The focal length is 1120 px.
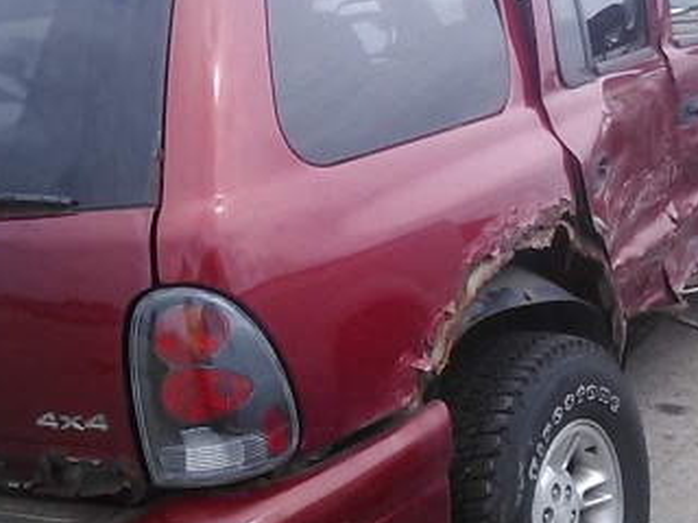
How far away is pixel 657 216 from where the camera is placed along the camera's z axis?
3.43 m

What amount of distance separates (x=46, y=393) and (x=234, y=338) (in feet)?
1.18

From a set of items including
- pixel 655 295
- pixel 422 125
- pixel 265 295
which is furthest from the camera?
pixel 655 295

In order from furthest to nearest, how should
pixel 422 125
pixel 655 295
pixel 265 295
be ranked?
1. pixel 655 295
2. pixel 422 125
3. pixel 265 295

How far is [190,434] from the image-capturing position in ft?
6.15

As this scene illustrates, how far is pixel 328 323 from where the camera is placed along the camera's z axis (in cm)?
196

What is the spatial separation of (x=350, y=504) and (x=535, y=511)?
2.13 ft

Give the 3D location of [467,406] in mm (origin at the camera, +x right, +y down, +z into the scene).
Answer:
(254, 310, 2396)

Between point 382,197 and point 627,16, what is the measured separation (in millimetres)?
1563

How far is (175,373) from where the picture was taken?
1.86m

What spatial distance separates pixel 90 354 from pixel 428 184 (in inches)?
30.3

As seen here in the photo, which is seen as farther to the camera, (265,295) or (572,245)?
(572,245)

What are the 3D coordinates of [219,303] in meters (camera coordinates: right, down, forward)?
(-0.21, 0.07, 1.84)

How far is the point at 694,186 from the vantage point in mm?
3694

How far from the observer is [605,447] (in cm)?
273

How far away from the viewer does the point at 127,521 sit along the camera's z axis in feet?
6.22

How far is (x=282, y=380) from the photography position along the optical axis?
1.90m

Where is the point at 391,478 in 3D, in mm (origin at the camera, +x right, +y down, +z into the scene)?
(77, 395, 2033)

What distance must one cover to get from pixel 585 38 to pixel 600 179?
1.42ft

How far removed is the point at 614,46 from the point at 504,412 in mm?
1341

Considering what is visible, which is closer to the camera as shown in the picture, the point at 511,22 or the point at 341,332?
the point at 341,332

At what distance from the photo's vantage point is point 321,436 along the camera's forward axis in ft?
6.43

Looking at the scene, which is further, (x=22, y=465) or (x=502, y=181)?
(x=502, y=181)
